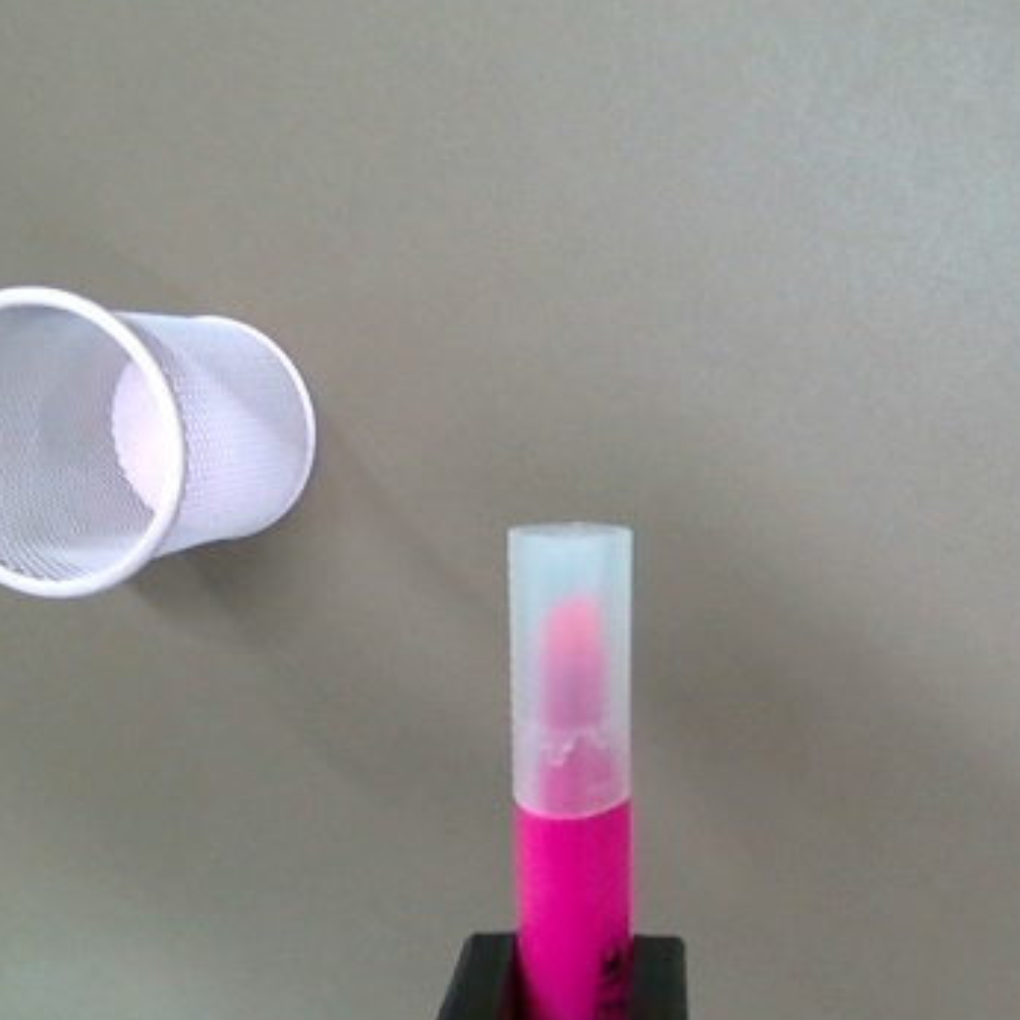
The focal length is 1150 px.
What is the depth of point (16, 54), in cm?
41.1
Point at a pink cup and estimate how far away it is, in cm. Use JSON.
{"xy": [104, 440], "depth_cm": 41.9}
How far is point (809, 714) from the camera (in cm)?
40.4
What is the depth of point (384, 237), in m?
0.400
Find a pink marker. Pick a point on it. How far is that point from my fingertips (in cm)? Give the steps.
Where the fingertips would meet: pixel (571, 1004), depth ≈ 16.4 cm
Pink marker: pixel (567, 823), depth ≈ 14.3 cm
Forward = object depth - fingertip depth = 14.3 - 16.4 = -2.1 cm
Right of the fingertips ≈ 0.1 cm
Down from the fingertips ≈ -3.1 cm
Distance = √(forward² + right² + down²) = √((-2.1)² + 0.1² + (-3.1)²) = 3.7 cm
